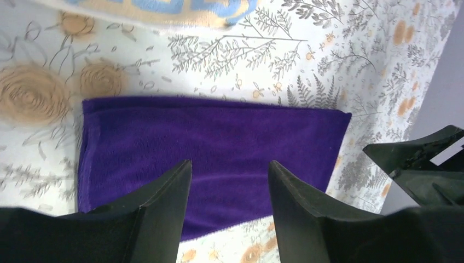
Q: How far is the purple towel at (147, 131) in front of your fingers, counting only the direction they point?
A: 1.7in
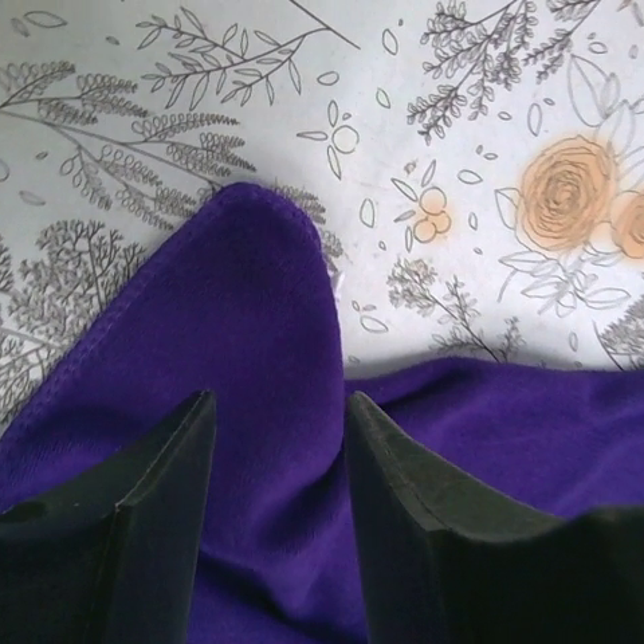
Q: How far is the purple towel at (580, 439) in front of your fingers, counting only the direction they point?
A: 1.5in
